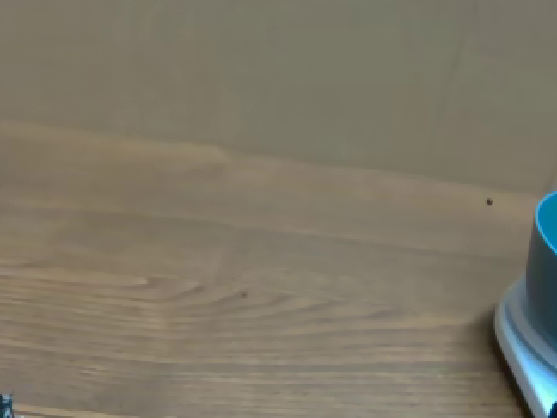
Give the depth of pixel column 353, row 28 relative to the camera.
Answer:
56.0 cm.
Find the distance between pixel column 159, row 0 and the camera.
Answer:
55.4 cm.
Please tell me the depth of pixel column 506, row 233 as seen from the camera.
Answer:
53.3 cm.
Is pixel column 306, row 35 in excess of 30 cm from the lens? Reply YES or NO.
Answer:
YES.
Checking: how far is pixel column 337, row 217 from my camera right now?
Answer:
51.5 cm.
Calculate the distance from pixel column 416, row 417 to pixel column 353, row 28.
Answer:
38.5 cm.
